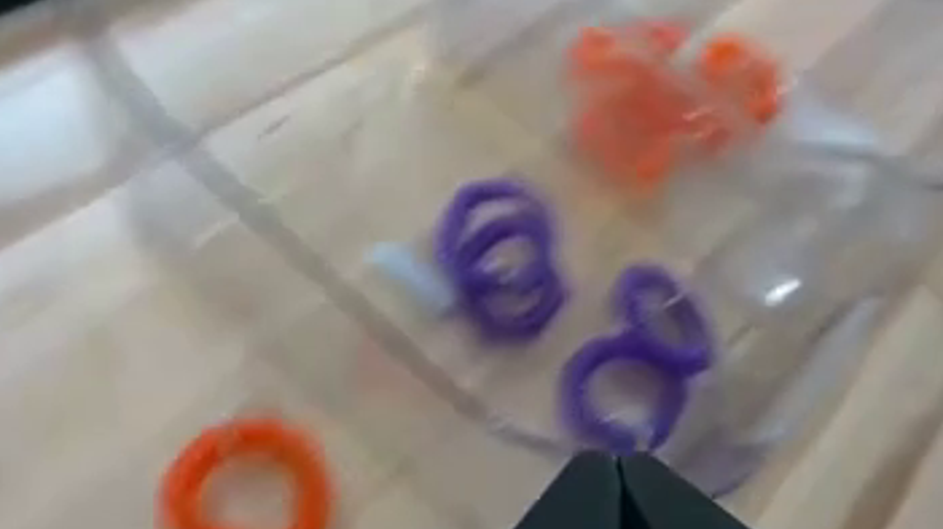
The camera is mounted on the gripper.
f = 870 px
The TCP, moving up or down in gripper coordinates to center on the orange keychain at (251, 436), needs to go 79 mm down.
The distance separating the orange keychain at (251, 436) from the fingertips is 229 mm.
